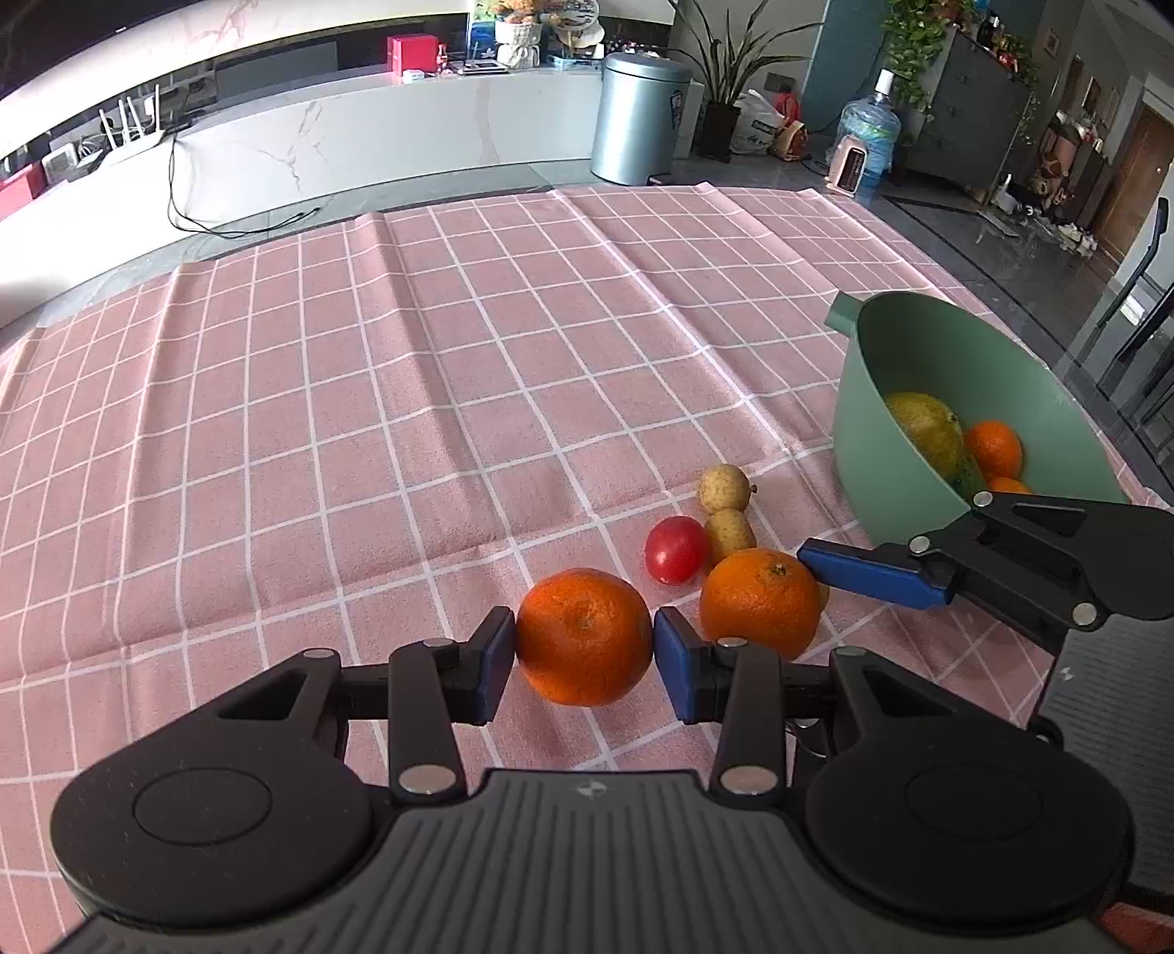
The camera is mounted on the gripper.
<question>For a narrow frame that holds only half the photo, right or left, which half should go in so the part of the cloth at (348,435) is excluded? Answer in JSON.</question>
<answer>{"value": "right"}</answer>
<question>Reading the photo right to left like a line of Arabic text, do you come to the yellow-green fruit at (927,422) after or before the photo's centre? Answer in JSON.</question>
<answer>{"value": "before"}</answer>
<question>Would the green bowl at (910,343) sit on the left once the photo is rotated through 180 degrees? Answer in JSON.</question>
<answer>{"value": "yes"}</answer>
<question>Which direction of camera yaw, right or left, would take the cloth at (348,435) farther from the middle of the image? Answer in JSON.</question>
<answer>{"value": "right"}</answer>
